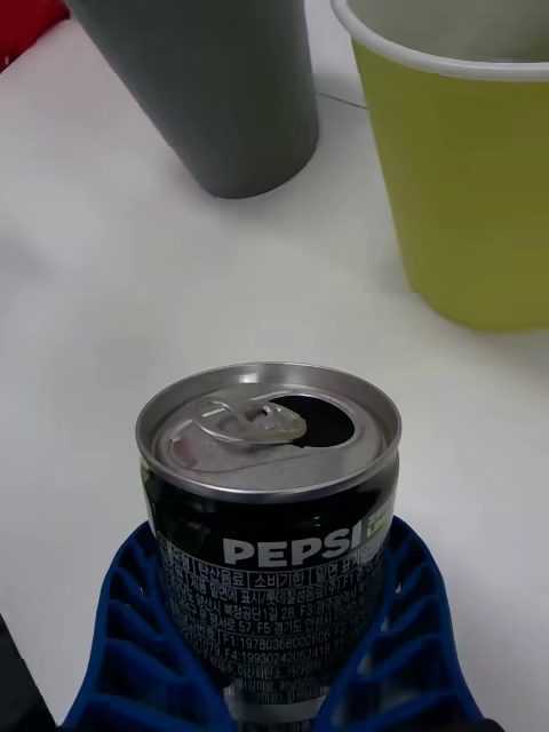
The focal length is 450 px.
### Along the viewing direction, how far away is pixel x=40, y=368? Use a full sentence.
From where the picture was taken, pixel x=40, y=368 is about 18 inches away.

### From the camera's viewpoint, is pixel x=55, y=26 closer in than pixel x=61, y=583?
Nope.

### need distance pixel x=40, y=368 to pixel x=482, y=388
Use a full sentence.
The actual distance between pixel x=40, y=368 and pixel x=482, y=388 is close to 16 inches.

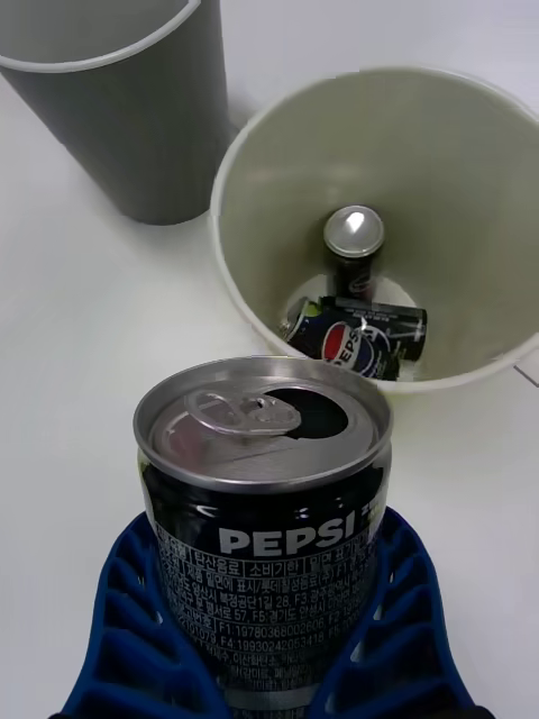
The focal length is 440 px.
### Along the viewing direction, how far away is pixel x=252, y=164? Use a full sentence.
From where the picture was taken, pixel x=252, y=164 is about 11 inches away.

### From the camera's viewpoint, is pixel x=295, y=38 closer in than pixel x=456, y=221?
Nope.

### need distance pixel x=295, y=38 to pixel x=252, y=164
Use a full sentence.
The actual distance between pixel x=295, y=38 and pixel x=252, y=164 is close to 16 inches.

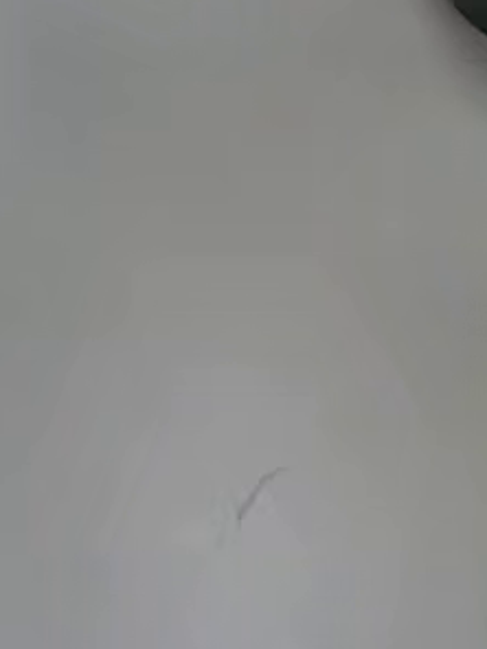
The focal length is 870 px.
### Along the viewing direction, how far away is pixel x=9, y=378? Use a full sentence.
From where the picture was taken, pixel x=9, y=378 is about 15 inches away.

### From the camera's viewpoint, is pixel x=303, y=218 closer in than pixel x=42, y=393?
Nope.

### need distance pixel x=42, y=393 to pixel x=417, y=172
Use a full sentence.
The actual distance between pixel x=42, y=393 and pixel x=417, y=172 is close to 9 inches.

